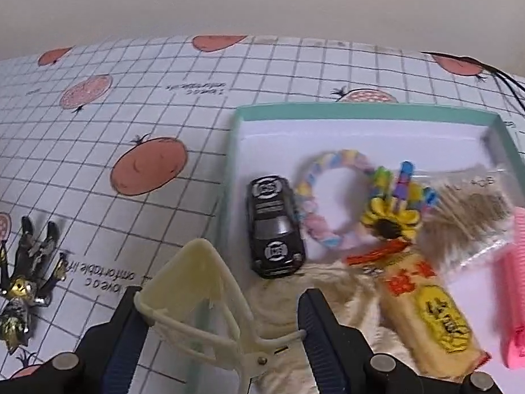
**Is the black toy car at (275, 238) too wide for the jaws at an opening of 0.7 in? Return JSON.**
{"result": true}

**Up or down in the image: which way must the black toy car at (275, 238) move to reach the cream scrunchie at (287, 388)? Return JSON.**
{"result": "down"}

